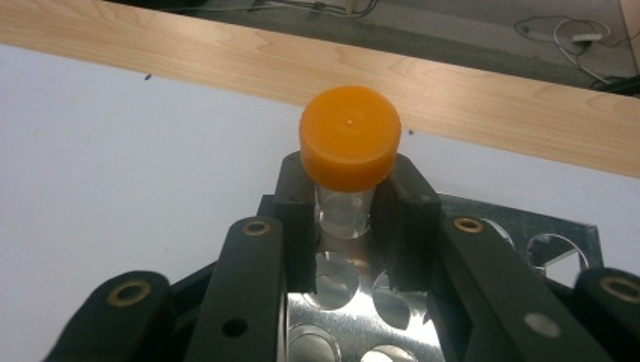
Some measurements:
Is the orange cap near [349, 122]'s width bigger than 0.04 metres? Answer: No
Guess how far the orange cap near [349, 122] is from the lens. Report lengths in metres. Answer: Roughly 0.057 metres
